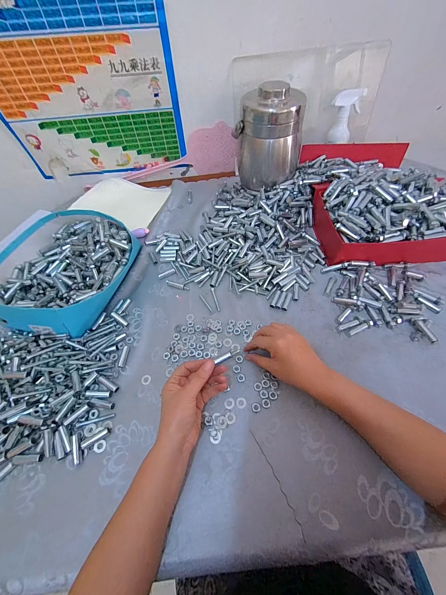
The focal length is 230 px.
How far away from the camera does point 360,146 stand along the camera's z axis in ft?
2.267

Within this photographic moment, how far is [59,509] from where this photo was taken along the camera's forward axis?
308 mm

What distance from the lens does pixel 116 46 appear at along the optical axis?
513 mm

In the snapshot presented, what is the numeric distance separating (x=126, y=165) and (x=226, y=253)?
48.5cm

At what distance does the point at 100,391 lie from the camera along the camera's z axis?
1.288 ft

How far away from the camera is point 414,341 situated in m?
0.403

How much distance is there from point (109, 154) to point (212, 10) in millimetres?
420

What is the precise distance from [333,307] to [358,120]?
56.5 centimetres

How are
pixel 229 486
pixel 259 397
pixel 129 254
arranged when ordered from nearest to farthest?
1. pixel 229 486
2. pixel 259 397
3. pixel 129 254

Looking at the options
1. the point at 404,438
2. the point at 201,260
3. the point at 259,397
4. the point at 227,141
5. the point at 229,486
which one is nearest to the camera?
the point at 404,438

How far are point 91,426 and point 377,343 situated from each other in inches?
19.71

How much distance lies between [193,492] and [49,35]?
913mm

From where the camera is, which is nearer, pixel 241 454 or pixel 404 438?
pixel 404 438

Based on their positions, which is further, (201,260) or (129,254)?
(201,260)

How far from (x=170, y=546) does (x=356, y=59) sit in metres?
0.999

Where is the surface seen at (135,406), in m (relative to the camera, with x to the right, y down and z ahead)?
(-0.143, 0.179, 0.373)

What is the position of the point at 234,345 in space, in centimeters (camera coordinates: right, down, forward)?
(2.0, 8.9, 42.1)

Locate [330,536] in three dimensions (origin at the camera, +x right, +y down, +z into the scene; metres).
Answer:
(0.131, 0.292, 0.278)

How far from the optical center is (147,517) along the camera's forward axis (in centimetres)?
25.2

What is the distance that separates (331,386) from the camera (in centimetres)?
31.0

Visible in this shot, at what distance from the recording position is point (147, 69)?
1.803 ft

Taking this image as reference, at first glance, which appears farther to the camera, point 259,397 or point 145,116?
point 145,116

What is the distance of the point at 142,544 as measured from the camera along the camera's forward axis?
0.797 ft
